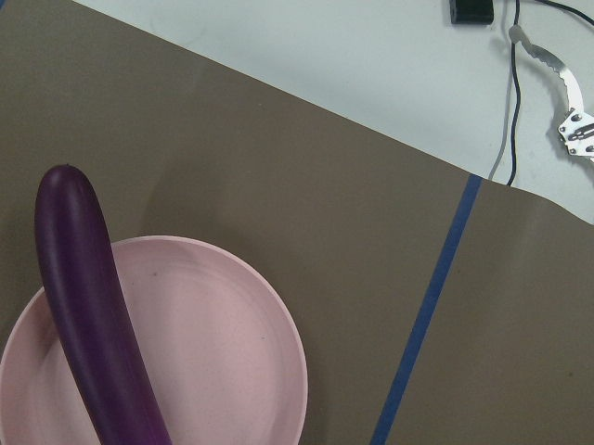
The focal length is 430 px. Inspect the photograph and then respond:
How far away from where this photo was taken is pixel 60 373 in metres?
0.299

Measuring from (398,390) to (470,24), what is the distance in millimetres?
401

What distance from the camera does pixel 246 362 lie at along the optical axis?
31.0cm

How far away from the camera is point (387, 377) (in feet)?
1.049

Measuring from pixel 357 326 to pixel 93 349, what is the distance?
0.590 feet

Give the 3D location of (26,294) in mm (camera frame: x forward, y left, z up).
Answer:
(314, 198, -51)

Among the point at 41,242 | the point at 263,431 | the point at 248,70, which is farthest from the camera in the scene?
the point at 248,70

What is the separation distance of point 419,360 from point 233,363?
0.451ft

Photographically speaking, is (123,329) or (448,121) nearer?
(123,329)

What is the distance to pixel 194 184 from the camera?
331 mm

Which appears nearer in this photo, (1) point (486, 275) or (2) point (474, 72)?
(1) point (486, 275)

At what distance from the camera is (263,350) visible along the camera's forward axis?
1.019 feet

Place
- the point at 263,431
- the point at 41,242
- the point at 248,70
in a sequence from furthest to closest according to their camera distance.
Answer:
the point at 248,70
the point at 263,431
the point at 41,242

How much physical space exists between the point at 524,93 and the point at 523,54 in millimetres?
46

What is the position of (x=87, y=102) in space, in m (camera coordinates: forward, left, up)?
(0.335, 0.163, 0.095)

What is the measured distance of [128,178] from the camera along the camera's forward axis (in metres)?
0.329

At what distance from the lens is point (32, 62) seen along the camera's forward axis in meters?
0.336

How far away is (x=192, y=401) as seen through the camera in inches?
11.99

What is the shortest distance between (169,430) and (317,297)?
140 millimetres

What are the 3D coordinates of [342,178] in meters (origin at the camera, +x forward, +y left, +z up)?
(0.338, -0.036, 0.036)

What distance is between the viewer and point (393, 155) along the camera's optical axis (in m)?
0.342

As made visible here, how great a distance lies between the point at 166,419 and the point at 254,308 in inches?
3.86

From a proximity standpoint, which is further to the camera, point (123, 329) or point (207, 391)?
point (207, 391)
